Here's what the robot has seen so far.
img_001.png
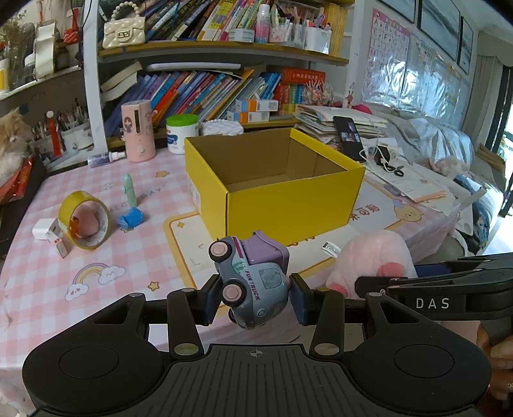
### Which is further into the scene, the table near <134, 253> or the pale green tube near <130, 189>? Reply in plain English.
It's the pale green tube.

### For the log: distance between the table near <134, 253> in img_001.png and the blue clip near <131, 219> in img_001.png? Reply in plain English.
Straight line: 7.0 centimeters.

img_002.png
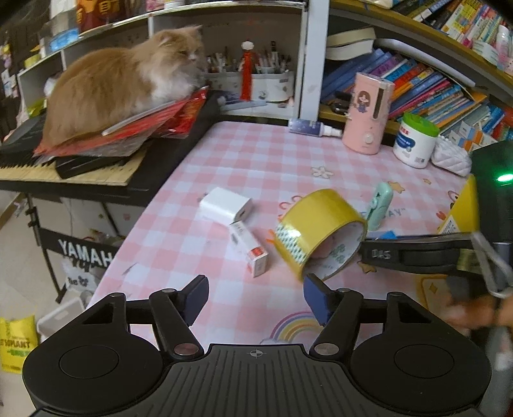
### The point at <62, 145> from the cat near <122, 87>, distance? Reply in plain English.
approx 17.3 centimeters

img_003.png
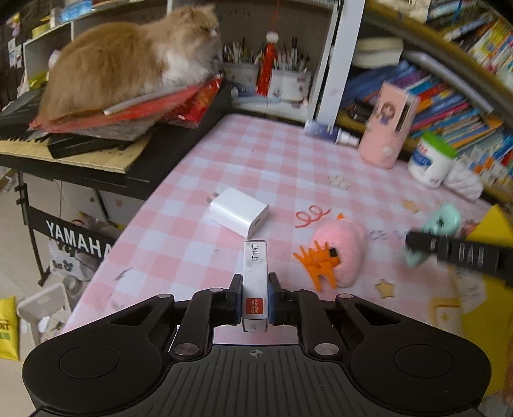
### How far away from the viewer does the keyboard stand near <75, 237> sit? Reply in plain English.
Roughly 68.4 centimeters from the viewpoint.

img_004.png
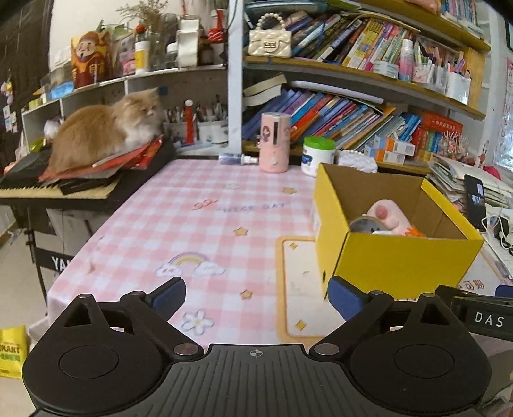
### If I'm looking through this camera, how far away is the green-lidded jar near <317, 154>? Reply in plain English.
Depth: 62.8 centimeters.

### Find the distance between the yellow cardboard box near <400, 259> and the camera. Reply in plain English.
Approximately 26.3 centimeters.

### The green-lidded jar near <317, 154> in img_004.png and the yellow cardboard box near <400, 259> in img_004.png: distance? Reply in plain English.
Looks like 43.4 centimeters.

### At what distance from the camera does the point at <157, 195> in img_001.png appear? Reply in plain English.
That's 47.2 centimeters.

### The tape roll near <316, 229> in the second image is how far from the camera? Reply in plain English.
That's 19.0 centimeters.

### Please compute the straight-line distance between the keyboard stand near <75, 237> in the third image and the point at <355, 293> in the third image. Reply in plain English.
It's about 88.8 centimeters.

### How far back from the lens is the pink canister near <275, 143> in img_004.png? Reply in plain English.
It's about 63.1 centimeters away.

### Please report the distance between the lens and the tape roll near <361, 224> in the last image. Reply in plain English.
Close to 36.1 centimeters.

